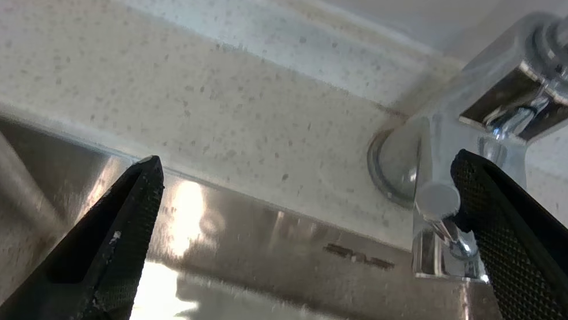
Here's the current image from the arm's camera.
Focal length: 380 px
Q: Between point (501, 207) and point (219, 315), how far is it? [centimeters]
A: Straight line: 34.4 cm.
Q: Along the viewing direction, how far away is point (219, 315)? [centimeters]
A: About 37.8 cm.
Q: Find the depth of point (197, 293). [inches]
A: Roughly 15.0 in from the viewpoint.
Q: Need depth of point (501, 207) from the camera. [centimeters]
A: Roughly 9.2 cm from the viewpoint.
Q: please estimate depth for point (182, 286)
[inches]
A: Maybe 14.9 in.
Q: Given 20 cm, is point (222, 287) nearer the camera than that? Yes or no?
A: No
